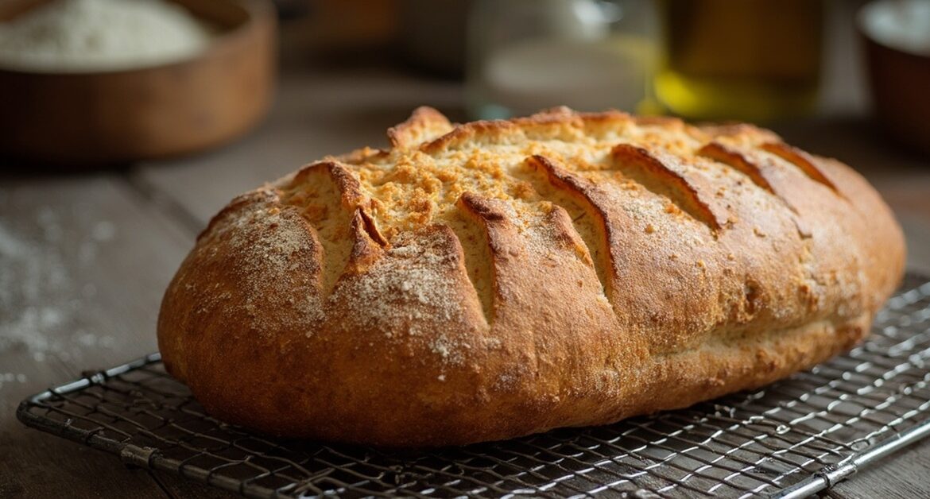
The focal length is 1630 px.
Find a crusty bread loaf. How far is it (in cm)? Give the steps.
Position in the image: (526, 280)
Edges: (158, 325), (900, 236)
Size in pixels = √((900 − 158)² + (325 − 236)²) = 747 px
True size ≈ 27.0 cm
Depth = focal length × true size ÷ size in pixels = 1630 × 27.0 ÷ 747 = 58.9 cm
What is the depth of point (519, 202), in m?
0.60
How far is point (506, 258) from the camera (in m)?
0.57
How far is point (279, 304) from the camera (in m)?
0.56
